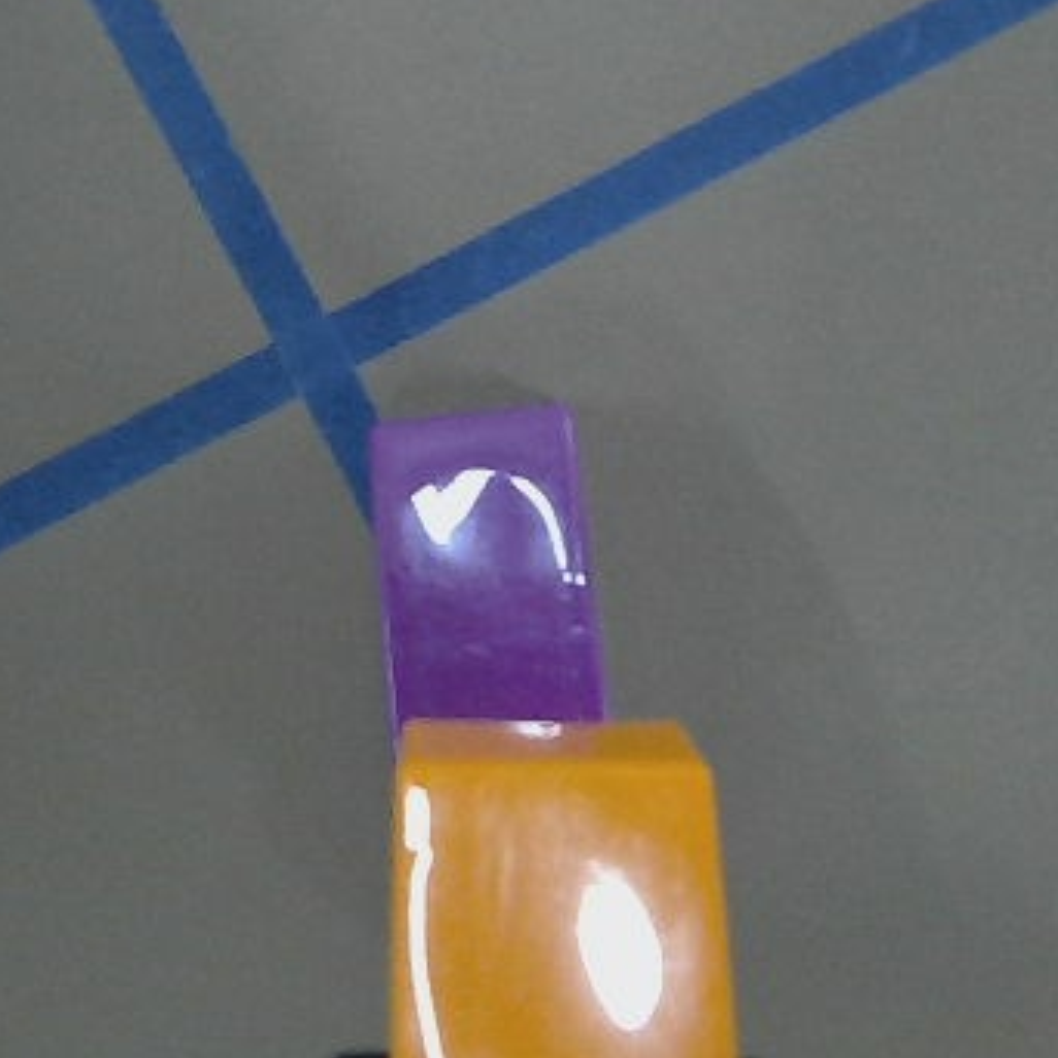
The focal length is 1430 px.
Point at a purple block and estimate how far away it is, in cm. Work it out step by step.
Pixel: (484, 598)
Edge pixels: (381, 580), (588, 561)
Span in pixels = √((588 - 381)² + (580 - 561)²) = 208 px
Actual span ≈ 3.0 cm
Depth = focal length × actual span / span in pixels = 1430 × 3.0 / 208 = 20.6 cm
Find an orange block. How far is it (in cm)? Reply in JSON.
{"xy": [555, 907], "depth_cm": 14.0}
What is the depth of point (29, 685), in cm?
24.0
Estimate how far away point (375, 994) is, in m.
0.237
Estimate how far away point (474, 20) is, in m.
0.235
